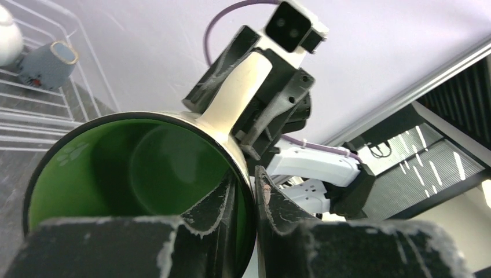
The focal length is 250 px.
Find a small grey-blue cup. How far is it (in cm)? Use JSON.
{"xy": [46, 66], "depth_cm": 44.5}
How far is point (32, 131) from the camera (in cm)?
42.7
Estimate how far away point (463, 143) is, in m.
3.371
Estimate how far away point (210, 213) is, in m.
0.078
